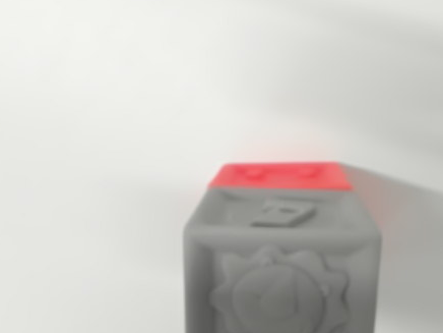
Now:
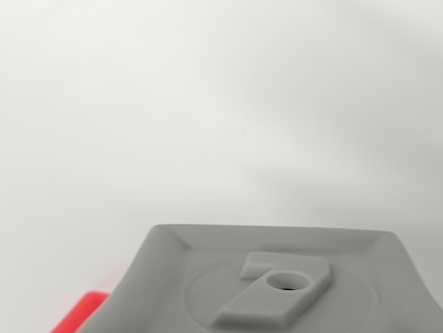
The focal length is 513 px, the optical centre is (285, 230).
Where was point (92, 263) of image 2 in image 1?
[222, 137]
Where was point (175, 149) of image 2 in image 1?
[276, 3]
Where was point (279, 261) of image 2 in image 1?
moved
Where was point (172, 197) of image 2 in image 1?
[282, 52]
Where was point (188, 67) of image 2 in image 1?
out of view
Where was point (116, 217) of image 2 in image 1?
[235, 86]
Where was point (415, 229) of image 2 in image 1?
out of view
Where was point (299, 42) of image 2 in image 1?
out of view
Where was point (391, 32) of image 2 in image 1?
out of view
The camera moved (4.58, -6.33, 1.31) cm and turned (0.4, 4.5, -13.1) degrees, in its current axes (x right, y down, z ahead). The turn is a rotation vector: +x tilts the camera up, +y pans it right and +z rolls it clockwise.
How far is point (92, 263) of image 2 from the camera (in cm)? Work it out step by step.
In image 1: (222, 137)
Lens distortion: small
Corrected for the turn = (222, 137) rotated by (-0.4, -4.5, 13.1) degrees = (204, 123)
Disparity in y = 123 - 263 = -140 px
Pixels from centre = 123 - 230 = -107 px
Depth = (focal length · move down - pixels from centre · move ahead) / disparity = (513 · (-6.33) - (-107) · 1.31) / (-140) = (-3247.29 - (-140.17)) / (-140) = -3107.12 / (-140) = 22.2 cm
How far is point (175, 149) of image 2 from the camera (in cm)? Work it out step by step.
In image 1: (276, 3)
Lens distortion: small
Corrected for the turn = (276, 3) rotated by (-0.4, -4.5, 13.1) degrees = (287, 6)
Disparity in y = 6 - 149 = -143 px
Pixels from centre = 6 - 230 = -224 px
Depth = (focal length · move down - pixels from centre · move ahead) / disparity = (513 · (-6.33) - (-224) · 1.31) / (-143) = (-3247.29 - (-293.44)) / (-143) = -2953.85 / (-143) = 20.7 cm
